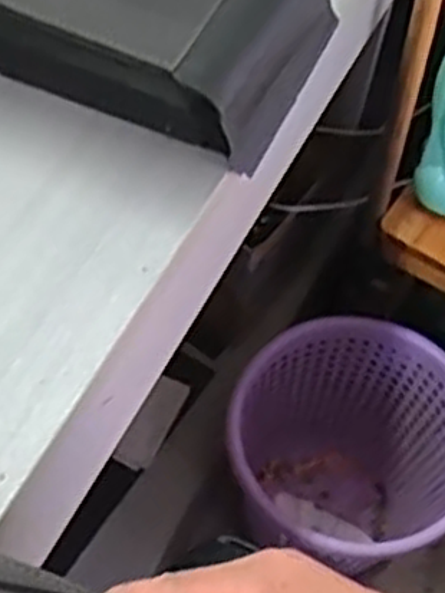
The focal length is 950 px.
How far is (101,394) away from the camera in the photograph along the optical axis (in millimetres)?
546

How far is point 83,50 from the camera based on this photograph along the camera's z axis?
0.579 m

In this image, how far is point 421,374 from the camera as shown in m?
1.083

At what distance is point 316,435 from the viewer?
4.114ft

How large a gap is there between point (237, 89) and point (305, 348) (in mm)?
552

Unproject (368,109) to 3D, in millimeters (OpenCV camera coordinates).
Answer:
(159, -201, 1104)

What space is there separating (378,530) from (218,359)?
0.331 m

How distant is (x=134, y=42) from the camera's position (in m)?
0.567

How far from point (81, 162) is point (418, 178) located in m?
0.479

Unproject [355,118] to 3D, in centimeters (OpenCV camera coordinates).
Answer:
(14.7, -19.4, 111.4)

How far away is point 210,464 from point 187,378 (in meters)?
0.102

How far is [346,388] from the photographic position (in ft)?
3.841

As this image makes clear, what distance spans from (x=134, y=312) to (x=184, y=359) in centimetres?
56.7

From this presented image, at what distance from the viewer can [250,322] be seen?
3.618 feet

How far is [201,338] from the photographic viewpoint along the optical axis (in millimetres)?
1130

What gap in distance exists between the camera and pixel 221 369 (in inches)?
44.04

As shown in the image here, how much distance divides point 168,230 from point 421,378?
0.593 meters

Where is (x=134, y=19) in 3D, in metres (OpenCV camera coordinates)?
(-0.052, -0.157, 0.575)
